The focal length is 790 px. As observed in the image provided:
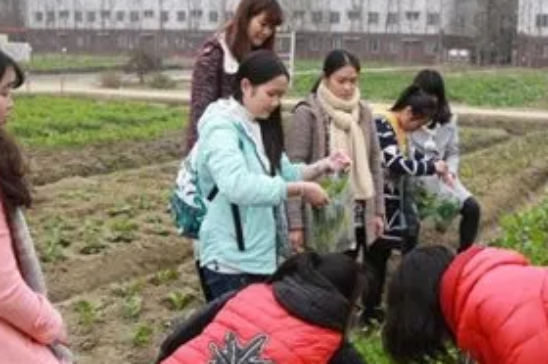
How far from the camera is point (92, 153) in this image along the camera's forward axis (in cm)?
1324

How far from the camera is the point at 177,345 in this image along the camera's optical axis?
338cm

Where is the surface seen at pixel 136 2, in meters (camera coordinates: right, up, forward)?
(-12.90, 16.91, 75.73)

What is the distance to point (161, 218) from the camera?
9070 millimetres

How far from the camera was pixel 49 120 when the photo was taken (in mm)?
15727

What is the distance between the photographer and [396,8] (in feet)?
211

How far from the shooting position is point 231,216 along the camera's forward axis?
3899 mm

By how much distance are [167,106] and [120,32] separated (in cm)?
5669

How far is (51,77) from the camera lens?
118 feet

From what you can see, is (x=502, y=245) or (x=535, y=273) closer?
(x=535, y=273)

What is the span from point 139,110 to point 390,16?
4919 cm

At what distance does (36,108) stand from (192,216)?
1482cm

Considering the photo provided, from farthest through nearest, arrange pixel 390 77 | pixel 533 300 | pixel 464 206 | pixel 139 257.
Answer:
pixel 390 77 → pixel 139 257 → pixel 464 206 → pixel 533 300

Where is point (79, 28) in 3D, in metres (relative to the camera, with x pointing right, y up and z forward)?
(-18.62, 14.82, 77.82)

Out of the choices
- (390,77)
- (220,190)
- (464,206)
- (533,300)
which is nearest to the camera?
(533,300)

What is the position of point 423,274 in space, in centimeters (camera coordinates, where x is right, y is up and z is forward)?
(47, -29, 246)

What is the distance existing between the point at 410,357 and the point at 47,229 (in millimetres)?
6341

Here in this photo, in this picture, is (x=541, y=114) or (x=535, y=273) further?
(x=541, y=114)

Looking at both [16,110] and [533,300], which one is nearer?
[533,300]

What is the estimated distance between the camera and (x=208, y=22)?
73067 mm

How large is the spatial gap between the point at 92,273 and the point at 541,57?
55688 mm

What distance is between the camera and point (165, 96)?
24.4 meters

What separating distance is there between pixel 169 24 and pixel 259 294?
7296 cm
